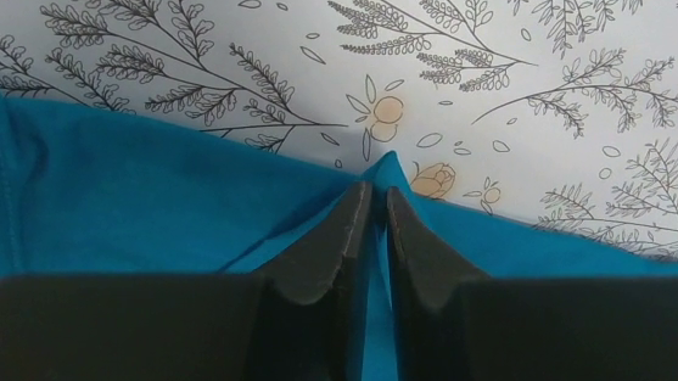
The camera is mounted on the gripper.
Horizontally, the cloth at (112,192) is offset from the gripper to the left.
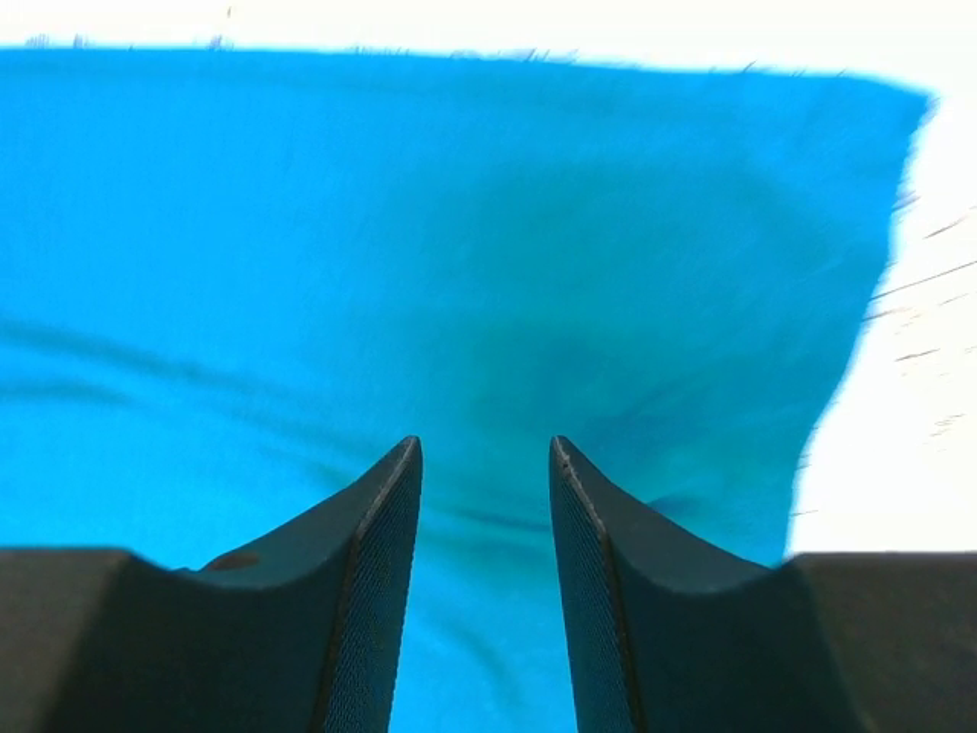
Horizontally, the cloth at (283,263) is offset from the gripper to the left.
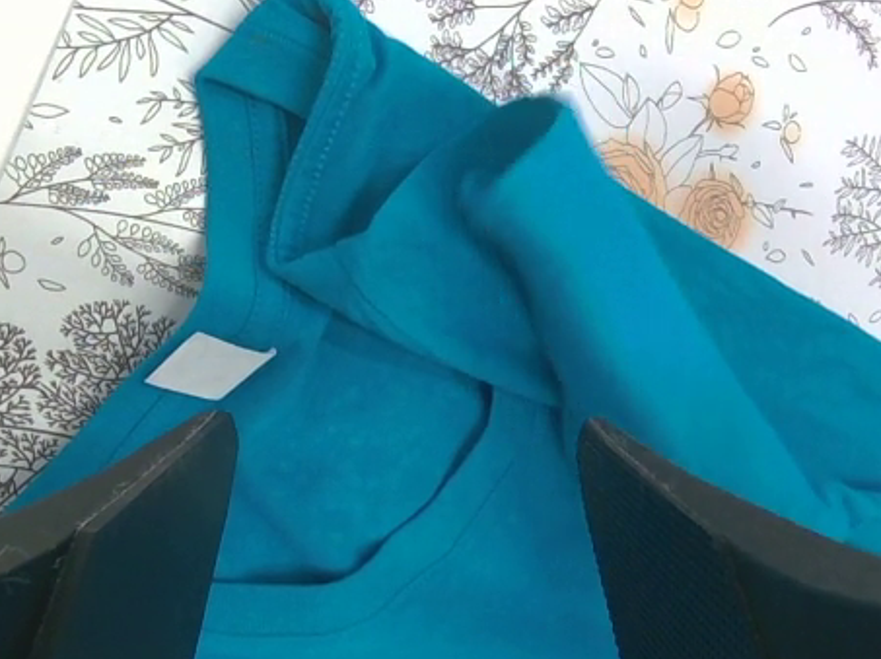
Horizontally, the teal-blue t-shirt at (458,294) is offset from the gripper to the right.
